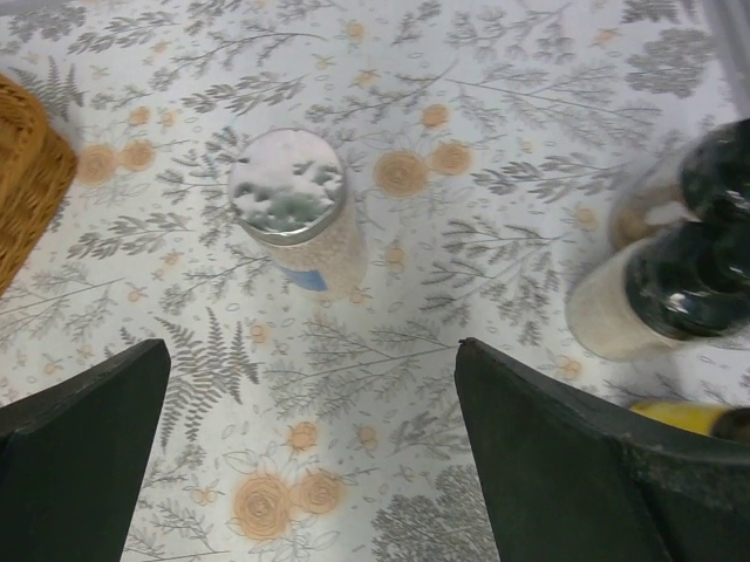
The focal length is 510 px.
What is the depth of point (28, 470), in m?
0.079
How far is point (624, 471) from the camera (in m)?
0.068
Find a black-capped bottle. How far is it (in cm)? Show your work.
Position in the image: (681, 289)
Endpoints: (663, 233), (691, 342)
Span in the image = sqrt((691 - 663)^2 + (342 - 233)^2) = 113 px
True span: about 5.5 cm
Depth = focal length * true span / span in the image = 510 * 5.5 / 113 = 24.8 cm
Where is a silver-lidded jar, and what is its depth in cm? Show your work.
Position in the image: (291, 199)
Endpoints: (249, 233), (353, 198)
Span in the image = sqrt((353 - 249)^2 + (233 - 198)^2) = 110 px
True span: about 5.4 cm
Depth = focal length * true span / span in the image = 510 * 5.4 / 110 = 25.0 cm
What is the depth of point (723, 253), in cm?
21.3
